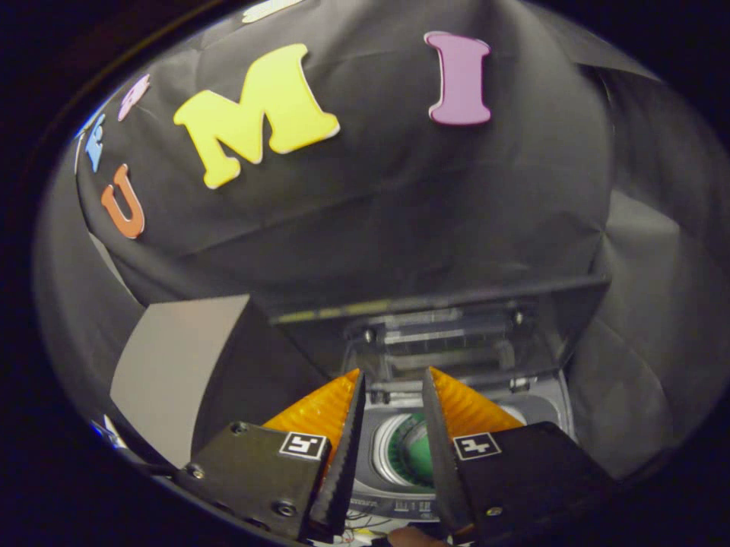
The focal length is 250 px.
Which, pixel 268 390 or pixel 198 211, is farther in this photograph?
pixel 198 211

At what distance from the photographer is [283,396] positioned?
298 mm

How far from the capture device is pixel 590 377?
0.421 meters

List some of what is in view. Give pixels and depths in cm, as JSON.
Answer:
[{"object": "washing machine", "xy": [548, 403], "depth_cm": 21.0}]

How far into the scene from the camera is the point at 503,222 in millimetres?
560

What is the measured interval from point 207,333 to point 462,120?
0.625 metres

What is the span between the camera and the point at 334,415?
0.297ft

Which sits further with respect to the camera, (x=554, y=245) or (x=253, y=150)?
(x=554, y=245)

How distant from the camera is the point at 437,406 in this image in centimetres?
9.2

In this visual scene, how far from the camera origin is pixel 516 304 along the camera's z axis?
0.186 meters

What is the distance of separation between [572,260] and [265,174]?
83.6 cm

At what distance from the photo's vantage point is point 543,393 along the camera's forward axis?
224 mm

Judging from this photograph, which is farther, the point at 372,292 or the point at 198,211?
the point at 372,292

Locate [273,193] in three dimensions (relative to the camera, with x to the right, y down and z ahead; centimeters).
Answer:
(-21.9, -21.2, 51.6)

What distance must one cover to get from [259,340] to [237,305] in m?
0.060

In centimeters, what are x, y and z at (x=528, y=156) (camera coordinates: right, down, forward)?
(37.1, -32.5, 41.8)

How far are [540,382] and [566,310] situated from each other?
0.505ft

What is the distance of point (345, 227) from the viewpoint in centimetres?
60.0
